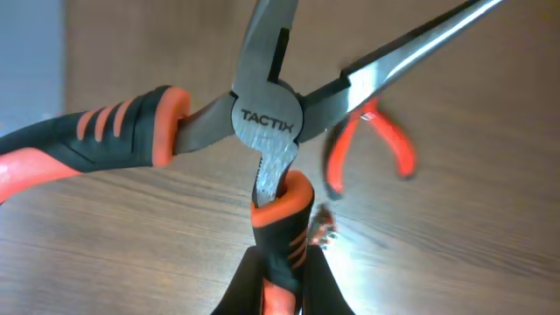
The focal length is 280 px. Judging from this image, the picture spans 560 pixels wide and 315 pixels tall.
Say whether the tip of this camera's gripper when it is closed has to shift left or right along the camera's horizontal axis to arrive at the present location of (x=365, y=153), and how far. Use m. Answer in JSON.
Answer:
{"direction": "right", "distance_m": 0.077}

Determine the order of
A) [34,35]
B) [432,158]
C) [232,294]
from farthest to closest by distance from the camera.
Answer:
[432,158], [34,35], [232,294]

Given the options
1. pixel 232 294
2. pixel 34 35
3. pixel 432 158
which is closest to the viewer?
pixel 232 294

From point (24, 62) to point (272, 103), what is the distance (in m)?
0.235

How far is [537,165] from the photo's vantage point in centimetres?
26.6

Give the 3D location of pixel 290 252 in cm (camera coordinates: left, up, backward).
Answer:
(-0.4, -2.6, -7.6)

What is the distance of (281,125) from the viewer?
0.072 metres

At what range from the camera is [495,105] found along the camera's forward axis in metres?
0.245

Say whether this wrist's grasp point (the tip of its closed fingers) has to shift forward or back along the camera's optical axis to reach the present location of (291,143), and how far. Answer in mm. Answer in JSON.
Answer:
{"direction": "back", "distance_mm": 21}

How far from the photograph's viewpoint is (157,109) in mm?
69

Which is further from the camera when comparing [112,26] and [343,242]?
[343,242]

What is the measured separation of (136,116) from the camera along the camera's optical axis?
6.9cm

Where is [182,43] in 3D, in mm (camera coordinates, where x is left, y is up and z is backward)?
(71, 84, -211)

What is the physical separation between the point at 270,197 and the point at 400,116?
20.0 cm

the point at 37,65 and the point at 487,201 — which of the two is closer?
the point at 37,65

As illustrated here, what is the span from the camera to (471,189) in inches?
10.50

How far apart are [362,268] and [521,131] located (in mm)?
193

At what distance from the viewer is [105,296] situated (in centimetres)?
26.7

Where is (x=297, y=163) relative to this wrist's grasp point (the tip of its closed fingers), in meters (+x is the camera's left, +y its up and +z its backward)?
(-0.017, 0.029, -0.149)

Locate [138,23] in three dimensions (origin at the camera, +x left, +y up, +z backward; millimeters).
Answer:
(101, 97, -205)

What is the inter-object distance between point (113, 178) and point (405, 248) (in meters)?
0.276

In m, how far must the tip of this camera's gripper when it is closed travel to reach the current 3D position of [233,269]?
0.194

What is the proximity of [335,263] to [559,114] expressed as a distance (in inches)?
9.59

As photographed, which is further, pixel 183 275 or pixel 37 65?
pixel 183 275

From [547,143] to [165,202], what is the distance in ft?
1.148

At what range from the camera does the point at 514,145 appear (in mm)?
258

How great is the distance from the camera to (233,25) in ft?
0.690
